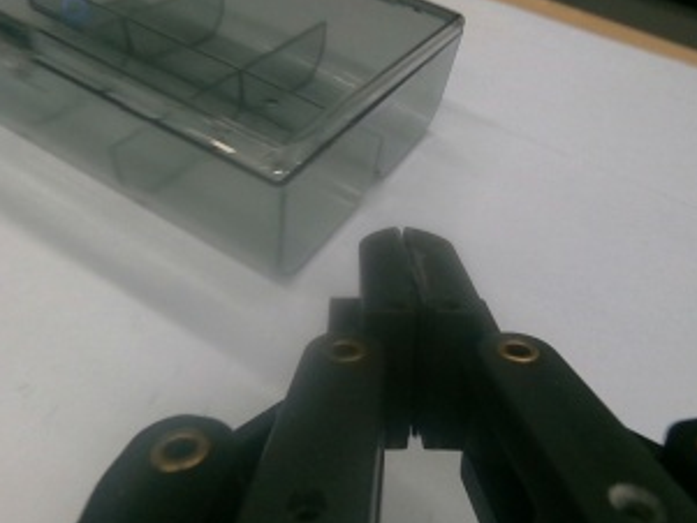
- Pick the nearer of the spot at <431, 334> and the spot at <93, 181>.
Options: the spot at <93, 181> | the spot at <431, 334>
- the spot at <431, 334>
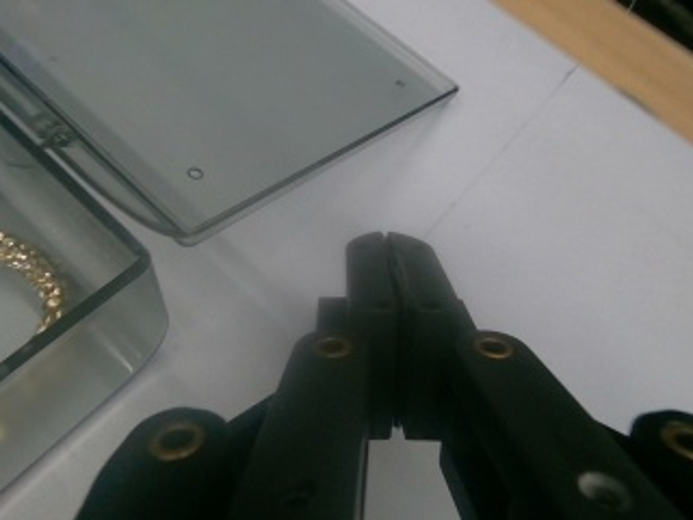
- Pick the nearer of the spot at <269, 380> and the spot at <445, 202>.
Options: the spot at <269, 380> | the spot at <445, 202>
- the spot at <269, 380>
